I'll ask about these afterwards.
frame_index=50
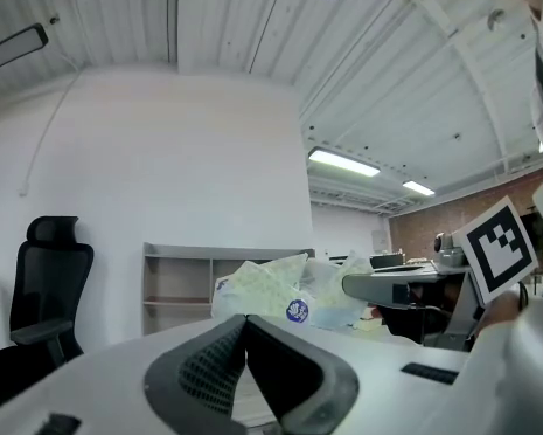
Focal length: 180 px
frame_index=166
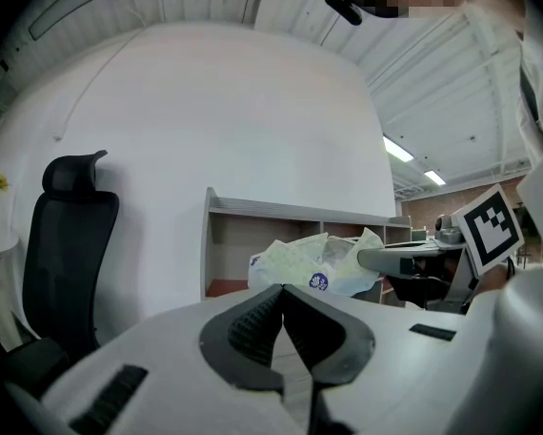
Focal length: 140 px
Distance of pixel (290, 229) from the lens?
513 millimeters.

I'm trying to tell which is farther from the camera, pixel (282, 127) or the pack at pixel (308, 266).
Pixel (282, 127).

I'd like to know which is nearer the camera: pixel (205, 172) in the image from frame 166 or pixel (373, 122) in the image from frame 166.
Pixel (205, 172) in the image from frame 166.

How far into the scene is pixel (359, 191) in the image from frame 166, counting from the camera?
626 millimeters.

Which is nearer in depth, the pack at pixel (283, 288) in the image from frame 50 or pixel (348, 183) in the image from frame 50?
The pack at pixel (283, 288) in the image from frame 50.

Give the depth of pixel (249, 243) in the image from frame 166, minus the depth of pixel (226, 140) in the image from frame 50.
-624 millimeters.

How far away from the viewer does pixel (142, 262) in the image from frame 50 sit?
630 millimeters.

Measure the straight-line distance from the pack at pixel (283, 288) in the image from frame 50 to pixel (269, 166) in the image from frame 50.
1091 millimeters.

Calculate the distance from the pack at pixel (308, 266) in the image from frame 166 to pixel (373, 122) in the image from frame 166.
1143 millimeters.

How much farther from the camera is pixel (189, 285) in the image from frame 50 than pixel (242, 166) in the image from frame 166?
310 millimeters.

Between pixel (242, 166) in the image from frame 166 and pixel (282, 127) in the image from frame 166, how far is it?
257 millimeters.

